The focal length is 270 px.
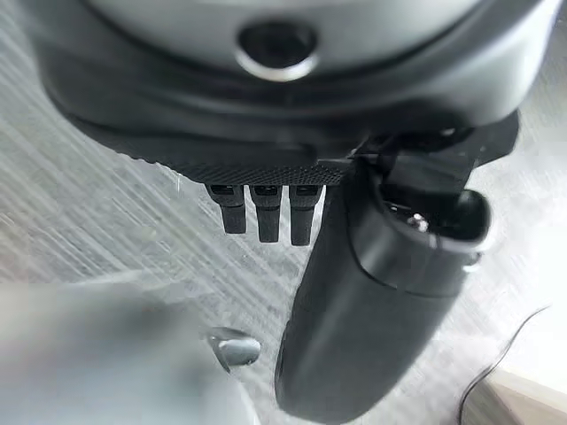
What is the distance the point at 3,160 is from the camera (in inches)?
17.08

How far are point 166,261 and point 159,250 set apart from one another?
25 millimetres

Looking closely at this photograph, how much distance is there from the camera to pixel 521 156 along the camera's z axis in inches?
35.33

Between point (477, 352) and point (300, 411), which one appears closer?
point (300, 411)

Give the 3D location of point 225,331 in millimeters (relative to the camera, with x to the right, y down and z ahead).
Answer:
(-149, 229, 565)

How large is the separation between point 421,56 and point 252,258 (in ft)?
1.83

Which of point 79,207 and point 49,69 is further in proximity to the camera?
point 79,207

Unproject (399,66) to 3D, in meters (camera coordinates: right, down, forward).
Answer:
(0.019, -0.028, 0.049)

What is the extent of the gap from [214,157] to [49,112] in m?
0.58

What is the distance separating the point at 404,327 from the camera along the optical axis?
0.219ft

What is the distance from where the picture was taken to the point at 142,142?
0.06 m

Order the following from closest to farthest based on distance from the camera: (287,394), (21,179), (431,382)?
(287,394) → (21,179) → (431,382)

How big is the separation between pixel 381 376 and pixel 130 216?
541mm

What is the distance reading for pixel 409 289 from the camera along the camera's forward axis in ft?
0.20

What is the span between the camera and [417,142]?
5.9cm

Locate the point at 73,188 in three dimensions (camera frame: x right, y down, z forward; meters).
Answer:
(-0.390, -0.061, 0.470)

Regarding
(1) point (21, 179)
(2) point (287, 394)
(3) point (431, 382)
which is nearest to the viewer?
(2) point (287, 394)

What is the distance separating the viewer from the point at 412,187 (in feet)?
0.21

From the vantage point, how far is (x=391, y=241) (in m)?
0.06

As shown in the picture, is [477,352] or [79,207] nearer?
[79,207]

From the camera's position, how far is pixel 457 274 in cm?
6.0

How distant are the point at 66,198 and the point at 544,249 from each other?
1.38 metres
